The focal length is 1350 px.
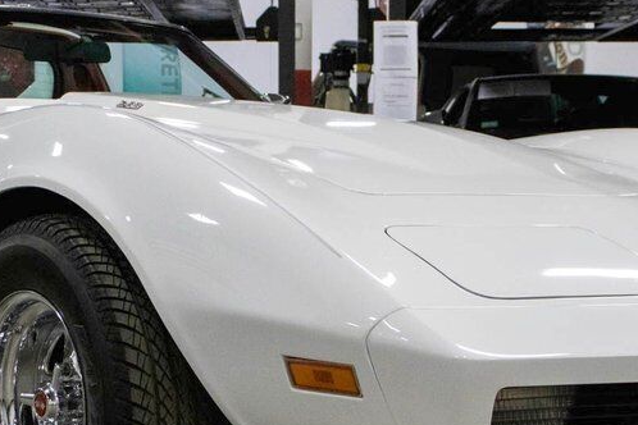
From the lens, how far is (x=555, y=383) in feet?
6.45

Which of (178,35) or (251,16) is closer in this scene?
(178,35)

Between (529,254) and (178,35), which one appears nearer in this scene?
(529,254)

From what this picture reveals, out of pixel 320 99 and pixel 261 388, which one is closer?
pixel 261 388

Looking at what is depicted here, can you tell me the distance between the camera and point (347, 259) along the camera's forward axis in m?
2.03

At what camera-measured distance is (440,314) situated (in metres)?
1.97

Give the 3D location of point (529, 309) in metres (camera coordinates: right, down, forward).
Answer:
(0.31, 0.14, 2.02)

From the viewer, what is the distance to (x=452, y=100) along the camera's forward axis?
797 centimetres

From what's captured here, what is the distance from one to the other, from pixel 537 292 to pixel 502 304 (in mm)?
74

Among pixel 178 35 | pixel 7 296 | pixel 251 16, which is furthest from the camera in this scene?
pixel 251 16

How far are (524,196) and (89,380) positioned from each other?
0.84 meters

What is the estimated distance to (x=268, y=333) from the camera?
6.72 feet

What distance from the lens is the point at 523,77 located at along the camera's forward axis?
772cm

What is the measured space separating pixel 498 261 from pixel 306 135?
62cm

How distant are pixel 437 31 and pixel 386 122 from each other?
26.0ft

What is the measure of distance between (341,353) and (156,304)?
35 centimetres

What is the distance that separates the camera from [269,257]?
2069mm

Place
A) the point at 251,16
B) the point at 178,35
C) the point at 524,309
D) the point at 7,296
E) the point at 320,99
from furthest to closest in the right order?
the point at 251,16 > the point at 320,99 > the point at 178,35 > the point at 7,296 > the point at 524,309

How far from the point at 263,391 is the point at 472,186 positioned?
607mm

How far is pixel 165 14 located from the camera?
28.7ft

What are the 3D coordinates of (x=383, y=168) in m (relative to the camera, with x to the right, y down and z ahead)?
(0.12, -0.08, 2.44)

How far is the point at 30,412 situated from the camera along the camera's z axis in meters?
2.48

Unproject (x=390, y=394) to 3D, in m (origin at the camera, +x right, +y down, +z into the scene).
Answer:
(0.10, 0.27, 1.98)
